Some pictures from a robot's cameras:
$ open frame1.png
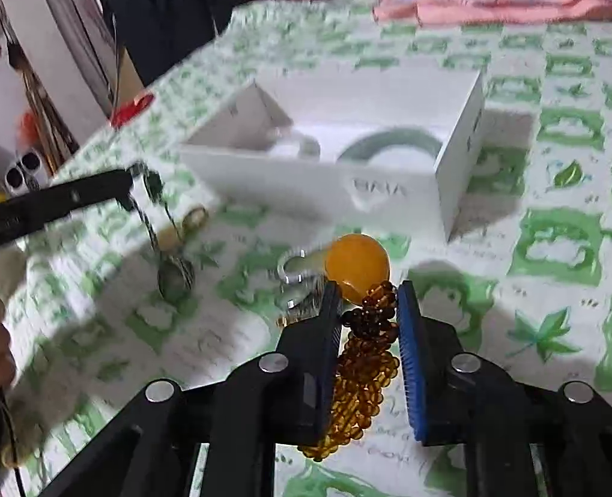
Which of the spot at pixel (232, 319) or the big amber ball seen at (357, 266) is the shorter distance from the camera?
the big amber ball seen at (357, 266)
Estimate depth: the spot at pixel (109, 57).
2.047m
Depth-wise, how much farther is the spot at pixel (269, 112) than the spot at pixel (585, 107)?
0.118m
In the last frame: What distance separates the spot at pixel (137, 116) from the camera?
0.493m
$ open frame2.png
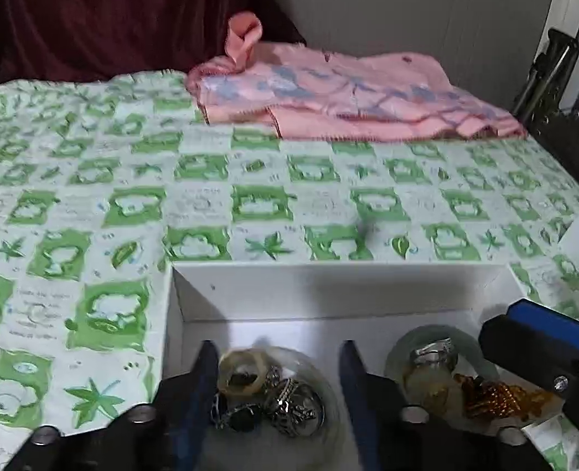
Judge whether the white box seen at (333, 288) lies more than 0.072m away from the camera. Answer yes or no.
yes
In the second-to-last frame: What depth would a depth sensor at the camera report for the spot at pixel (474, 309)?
0.139m
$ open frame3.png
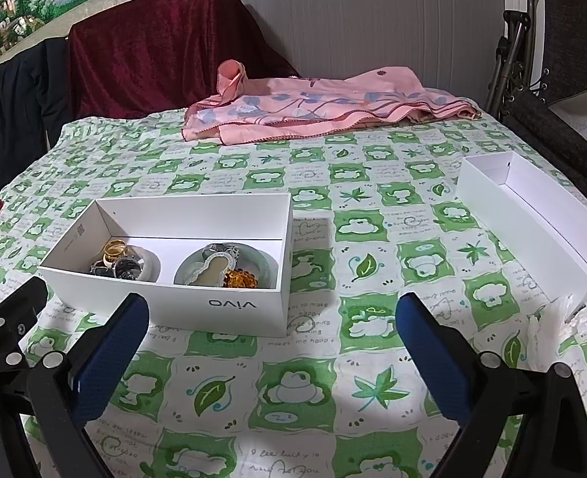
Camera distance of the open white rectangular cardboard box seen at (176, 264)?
0.230m
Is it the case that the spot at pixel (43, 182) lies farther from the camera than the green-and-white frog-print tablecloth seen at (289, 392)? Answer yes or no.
yes
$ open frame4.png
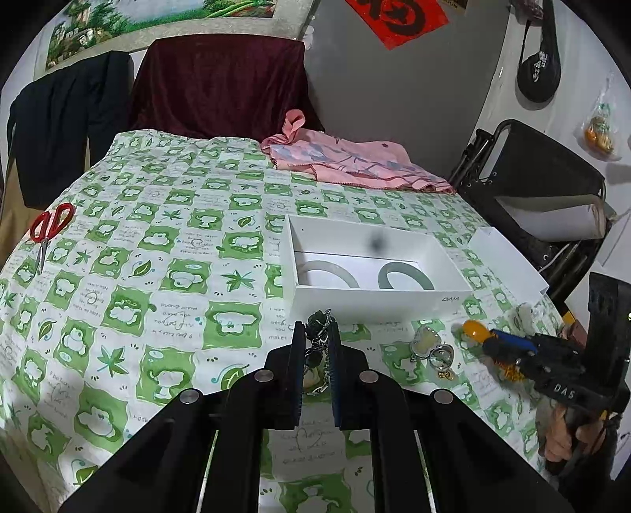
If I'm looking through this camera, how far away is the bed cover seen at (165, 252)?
0.208m
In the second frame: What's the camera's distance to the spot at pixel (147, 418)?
0.069m
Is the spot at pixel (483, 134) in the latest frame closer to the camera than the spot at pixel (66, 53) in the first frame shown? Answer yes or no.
yes
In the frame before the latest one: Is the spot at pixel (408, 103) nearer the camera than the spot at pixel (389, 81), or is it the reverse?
the spot at pixel (408, 103)
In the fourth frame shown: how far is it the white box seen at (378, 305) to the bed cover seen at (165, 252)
0.207m
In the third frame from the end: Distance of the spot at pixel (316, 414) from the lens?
0.135m
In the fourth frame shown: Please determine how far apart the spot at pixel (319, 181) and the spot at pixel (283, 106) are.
0.255m
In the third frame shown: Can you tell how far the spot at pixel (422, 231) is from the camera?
0.242m
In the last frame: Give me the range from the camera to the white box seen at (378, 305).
0.193m
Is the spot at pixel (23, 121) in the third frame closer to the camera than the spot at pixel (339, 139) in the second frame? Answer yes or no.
no
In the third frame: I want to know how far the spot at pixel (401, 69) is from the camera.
0.648m
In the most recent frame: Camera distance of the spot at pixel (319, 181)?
0.413m
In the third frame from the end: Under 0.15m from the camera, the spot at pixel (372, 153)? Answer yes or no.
no
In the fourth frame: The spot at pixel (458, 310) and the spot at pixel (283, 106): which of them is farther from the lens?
the spot at pixel (283, 106)
